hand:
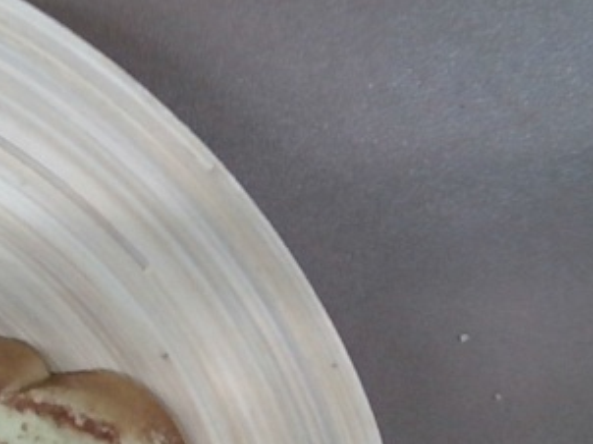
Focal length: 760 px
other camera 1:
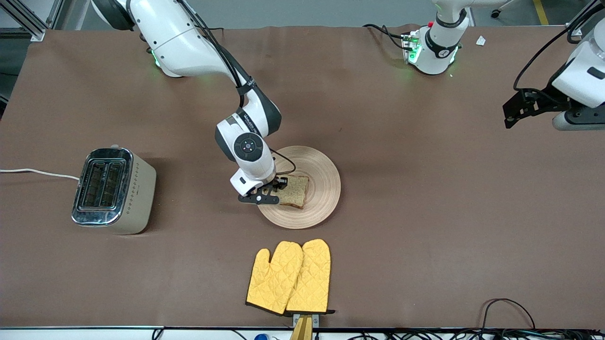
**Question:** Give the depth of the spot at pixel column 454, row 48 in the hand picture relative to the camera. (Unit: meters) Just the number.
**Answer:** 0.184

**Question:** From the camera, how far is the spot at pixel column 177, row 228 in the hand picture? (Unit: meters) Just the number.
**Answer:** 0.141

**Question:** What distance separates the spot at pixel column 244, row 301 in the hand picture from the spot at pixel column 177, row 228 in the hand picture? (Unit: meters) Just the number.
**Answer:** 0.019

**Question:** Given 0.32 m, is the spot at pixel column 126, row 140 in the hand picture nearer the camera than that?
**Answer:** Yes.

